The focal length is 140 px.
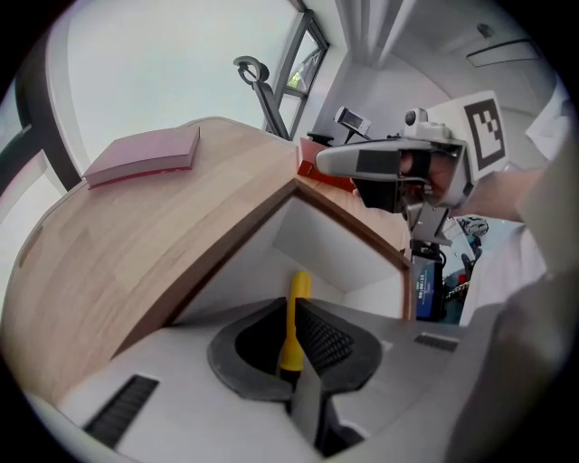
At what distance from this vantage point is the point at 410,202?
11.6cm

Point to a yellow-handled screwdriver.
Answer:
(298, 288)

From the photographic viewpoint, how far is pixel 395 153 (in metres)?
0.082

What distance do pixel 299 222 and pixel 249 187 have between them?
14.7cm

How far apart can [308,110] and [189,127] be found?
7.598 ft

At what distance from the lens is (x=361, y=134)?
1.640 m

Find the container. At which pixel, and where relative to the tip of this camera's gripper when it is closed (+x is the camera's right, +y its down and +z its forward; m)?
(319, 241), offset (0.020, -0.044, 0.010)

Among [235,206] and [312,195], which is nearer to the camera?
[312,195]

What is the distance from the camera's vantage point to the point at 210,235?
15.5cm

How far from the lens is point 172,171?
0.621 feet

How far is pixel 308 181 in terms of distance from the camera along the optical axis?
287mm

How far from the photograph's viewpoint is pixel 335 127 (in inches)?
80.20

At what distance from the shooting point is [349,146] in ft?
0.333

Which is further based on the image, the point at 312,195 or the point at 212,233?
the point at 212,233

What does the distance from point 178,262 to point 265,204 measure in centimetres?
12.5

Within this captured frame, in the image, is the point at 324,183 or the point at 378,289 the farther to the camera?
the point at 324,183

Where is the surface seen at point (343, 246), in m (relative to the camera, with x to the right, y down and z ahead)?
(0.046, 0.012, 0.110)

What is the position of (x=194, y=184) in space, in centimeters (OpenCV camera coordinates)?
(-15.3, -7.6, 18.9)

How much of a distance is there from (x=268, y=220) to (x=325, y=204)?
0.139 ft
